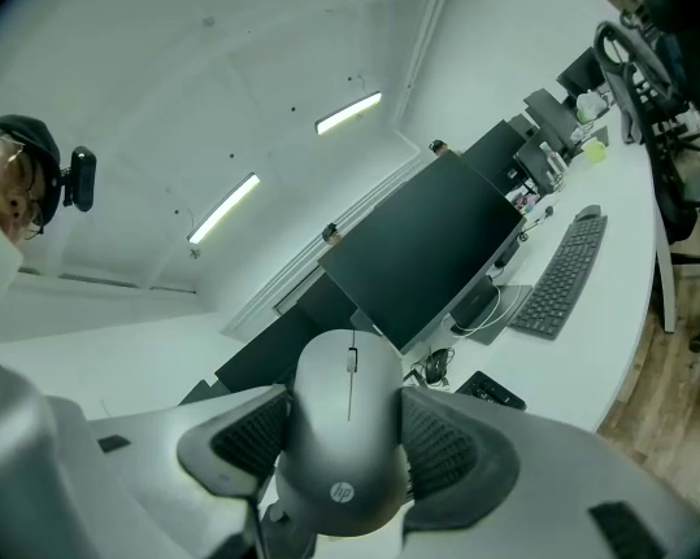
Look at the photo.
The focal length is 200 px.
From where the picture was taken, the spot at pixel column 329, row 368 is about 0.10 m away.
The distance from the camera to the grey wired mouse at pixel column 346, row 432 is 0.08 m.
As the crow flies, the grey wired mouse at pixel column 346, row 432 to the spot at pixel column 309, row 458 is 0.02 m.
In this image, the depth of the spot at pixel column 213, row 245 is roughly 2.95 m.
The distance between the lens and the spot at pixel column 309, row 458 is 0.07 m.
